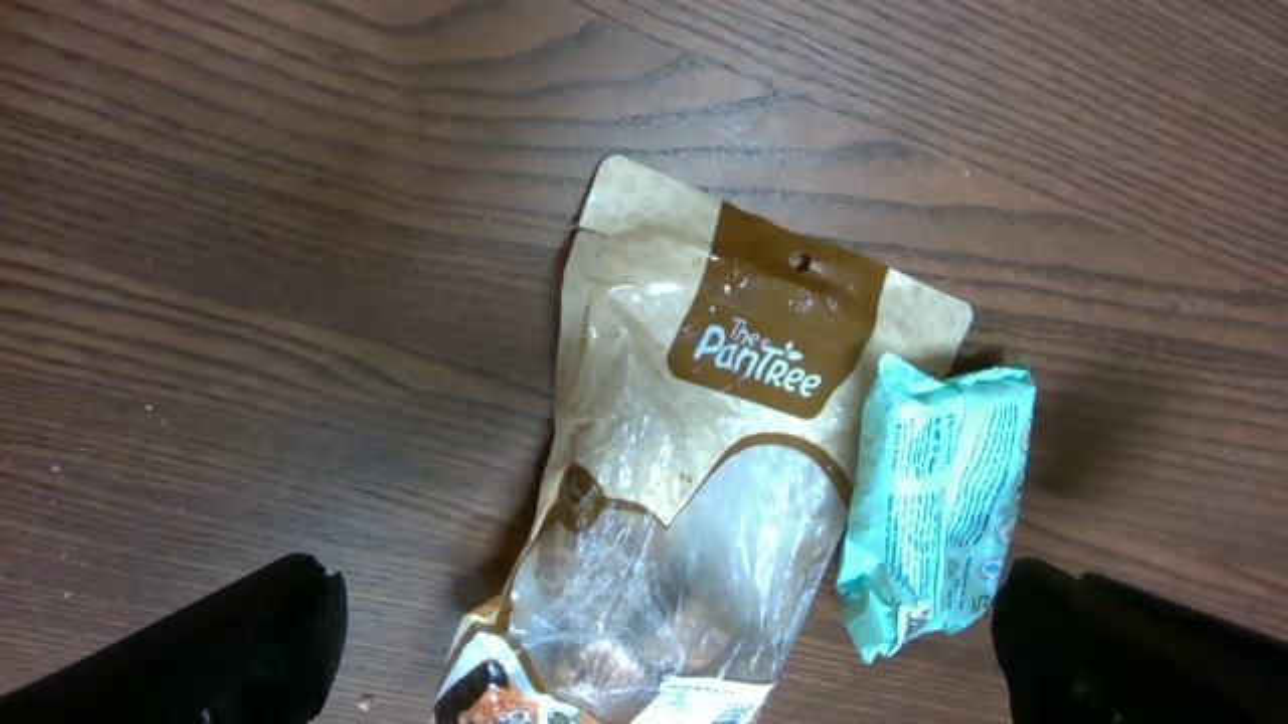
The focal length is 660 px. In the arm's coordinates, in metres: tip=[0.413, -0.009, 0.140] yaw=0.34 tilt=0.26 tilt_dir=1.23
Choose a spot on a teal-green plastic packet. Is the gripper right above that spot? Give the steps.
Teal-green plastic packet: pixel (946, 429)
Where the gripper would land: (583, 377)
Offset right in the picture ~ 0.121 m
Offset up in the picture ~ -0.020 m
Picture right, in the arm's axes = (cos(yaw), sin(yaw)) = (cos(0.34), sin(0.34)) = (0.943, 0.333)
Picture up, in the arm's axes = (-sin(yaw), cos(yaw)) = (-0.333, 0.943)
Move = offset right * picture right + offset up * picture up = 0.121 * (0.943, 0.333) + (-0.020) * (-0.333, 0.943) = (0.121, 0.021) m
Goal = tip + move = (0.413, -0.009) + (0.121, 0.021) = (0.534, 0.012) m
Length of the move = sqrt(0.121**2 + 0.021**2) = 0.123 m
Lined up (within 0.02 m)? 0.123 >= 0.02, so no
